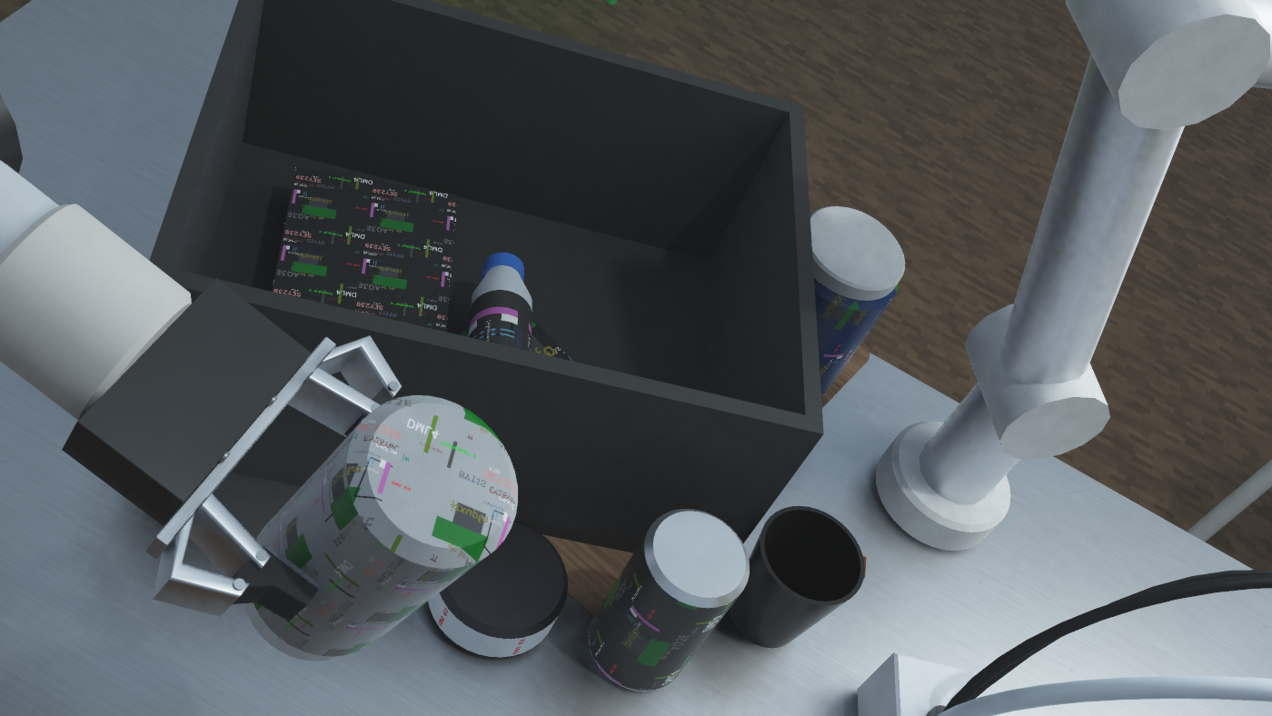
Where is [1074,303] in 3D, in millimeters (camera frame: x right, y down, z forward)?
(265, -33, 864)

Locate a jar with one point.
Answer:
(389, 523)

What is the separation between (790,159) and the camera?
101.4 cm

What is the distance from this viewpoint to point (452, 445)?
56.0cm

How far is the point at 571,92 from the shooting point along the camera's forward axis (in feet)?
3.397

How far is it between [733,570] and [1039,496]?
0.390m

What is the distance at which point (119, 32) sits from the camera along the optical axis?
111.8cm

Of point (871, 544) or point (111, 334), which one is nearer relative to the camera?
point (111, 334)

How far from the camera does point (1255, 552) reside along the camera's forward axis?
7.696 feet

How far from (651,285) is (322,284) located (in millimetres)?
274

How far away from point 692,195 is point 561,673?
0.397 m

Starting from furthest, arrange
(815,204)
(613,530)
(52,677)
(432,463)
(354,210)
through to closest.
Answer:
(815,204)
(354,210)
(613,530)
(52,677)
(432,463)

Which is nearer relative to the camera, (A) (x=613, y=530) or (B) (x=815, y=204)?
(A) (x=613, y=530)

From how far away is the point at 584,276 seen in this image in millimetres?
1112

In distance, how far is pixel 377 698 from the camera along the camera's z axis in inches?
33.62

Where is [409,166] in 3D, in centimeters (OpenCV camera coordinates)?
(-17.4, -14.7, 109.7)

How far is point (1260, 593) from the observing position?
114.1cm

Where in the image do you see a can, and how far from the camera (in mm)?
(505, 597), 881 mm

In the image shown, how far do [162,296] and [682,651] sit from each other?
1.384ft
